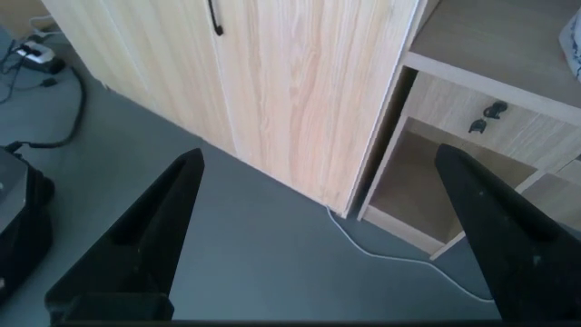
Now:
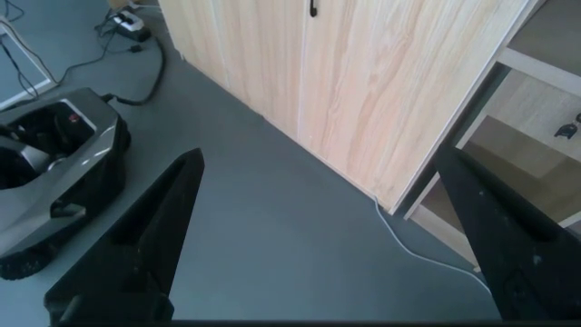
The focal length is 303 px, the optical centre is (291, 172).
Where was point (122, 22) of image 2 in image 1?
[27, 54]
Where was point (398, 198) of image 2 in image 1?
[346, 202]
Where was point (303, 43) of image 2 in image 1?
[218, 62]
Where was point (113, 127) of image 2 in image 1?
[23, 181]
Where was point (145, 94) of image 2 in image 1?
[66, 132]
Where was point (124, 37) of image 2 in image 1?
[33, 71]
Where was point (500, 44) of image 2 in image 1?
[402, 48]
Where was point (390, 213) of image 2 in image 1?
[343, 216]
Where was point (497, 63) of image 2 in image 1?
[404, 66]
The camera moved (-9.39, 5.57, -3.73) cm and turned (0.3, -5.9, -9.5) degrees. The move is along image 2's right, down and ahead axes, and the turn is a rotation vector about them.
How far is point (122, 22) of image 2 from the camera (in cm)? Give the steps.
In image 1: (27, 54)
Lens distortion: small
With the camera's turn undone = (27, 54) rotated by (-0.3, 5.9, 9.5) degrees = (98, 28)
Parallax in x = 98 − 122 = -24 px
Pixels from centre = 98 − 291 = -193 px
Depth = (focal length × move right − pixels from centre × move ahead) ÷ parallax = (303 × (-9.39) − (-193) × (-3.73)) ÷ (-24) = (-2845.17 − 719.89) ÷ (-24) = -3565.06 ÷ (-24) = 148.5 cm
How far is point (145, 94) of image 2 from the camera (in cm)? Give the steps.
In image 1: (66, 132)
Lens distortion: small
With the camera's turn undone = (66, 132) rotated by (-0.3, 5.9, 9.5) degrees = (120, 104)
Parallax in x = 120 − 145 = -25 px
Pixels from centre = 120 − 291 = -171 px
Depth = (focal length × move right − pixels from centre × move ahead) ÷ parallax = (303 × (-9.39) − (-171) × (-3.73)) ÷ (-25) = (-2845.17 − 637.83) ÷ (-25) = -3483 ÷ (-25) = 139.3 cm
